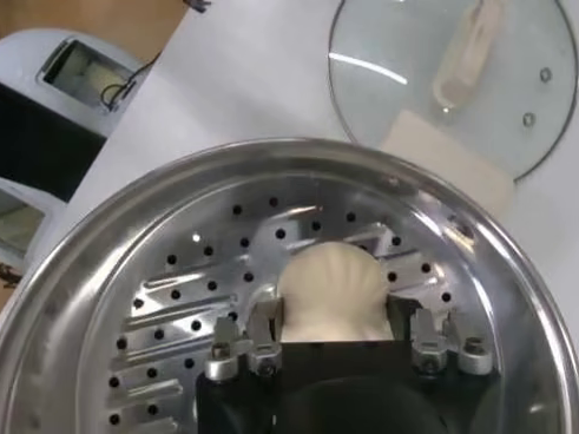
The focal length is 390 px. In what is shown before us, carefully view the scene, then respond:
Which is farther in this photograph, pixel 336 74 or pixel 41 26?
pixel 41 26

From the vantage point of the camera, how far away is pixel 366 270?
0.743 ft

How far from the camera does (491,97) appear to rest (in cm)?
41.8

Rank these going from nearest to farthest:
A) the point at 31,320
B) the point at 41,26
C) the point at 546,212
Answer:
the point at 31,320, the point at 546,212, the point at 41,26

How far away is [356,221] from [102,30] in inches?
47.95

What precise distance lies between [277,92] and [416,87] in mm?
154

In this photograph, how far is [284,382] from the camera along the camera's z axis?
0.461 feet

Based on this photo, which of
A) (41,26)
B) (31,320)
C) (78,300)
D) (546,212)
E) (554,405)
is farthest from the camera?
(41,26)

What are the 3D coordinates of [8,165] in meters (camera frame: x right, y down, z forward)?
(-0.546, -0.100, 0.811)

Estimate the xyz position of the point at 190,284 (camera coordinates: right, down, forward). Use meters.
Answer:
(-0.065, 0.045, 0.264)

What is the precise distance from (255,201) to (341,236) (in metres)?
0.062

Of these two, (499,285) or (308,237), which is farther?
(308,237)

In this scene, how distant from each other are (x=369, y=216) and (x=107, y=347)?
190 mm

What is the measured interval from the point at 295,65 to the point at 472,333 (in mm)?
348

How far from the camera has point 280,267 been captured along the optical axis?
0.262 meters

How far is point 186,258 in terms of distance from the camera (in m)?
0.263

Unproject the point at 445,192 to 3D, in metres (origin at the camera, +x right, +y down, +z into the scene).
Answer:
(0.083, -0.013, 0.200)

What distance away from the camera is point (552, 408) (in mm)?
183

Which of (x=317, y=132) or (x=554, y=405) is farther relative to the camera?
(x=317, y=132)

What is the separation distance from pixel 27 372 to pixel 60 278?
0.054 metres

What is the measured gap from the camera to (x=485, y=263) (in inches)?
8.40

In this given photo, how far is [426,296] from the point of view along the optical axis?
0.245 meters

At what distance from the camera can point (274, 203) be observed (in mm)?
265
